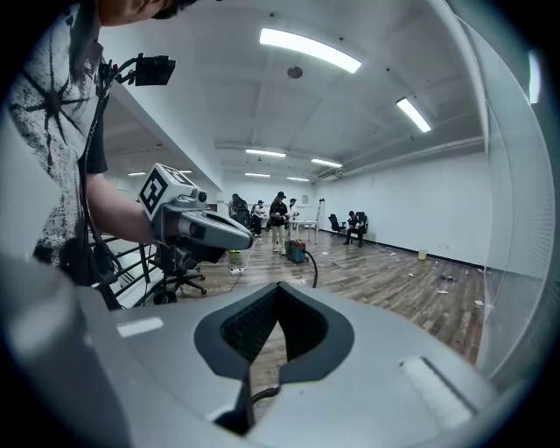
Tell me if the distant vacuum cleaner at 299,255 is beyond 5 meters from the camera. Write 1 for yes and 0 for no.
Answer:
0
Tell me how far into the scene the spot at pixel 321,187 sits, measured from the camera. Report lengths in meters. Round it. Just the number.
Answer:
7.0
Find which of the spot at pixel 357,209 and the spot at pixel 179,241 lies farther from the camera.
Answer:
spot at pixel 357,209
